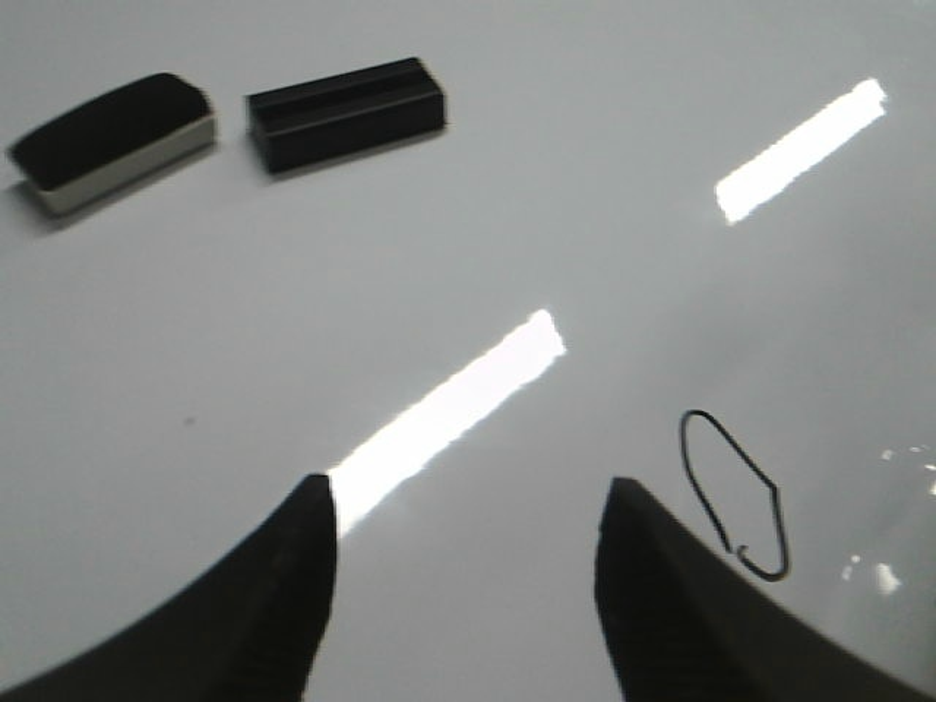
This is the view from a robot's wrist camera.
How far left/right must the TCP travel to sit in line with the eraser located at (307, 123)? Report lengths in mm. 95 millimetres left
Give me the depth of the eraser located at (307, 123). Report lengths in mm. 453 millimetres
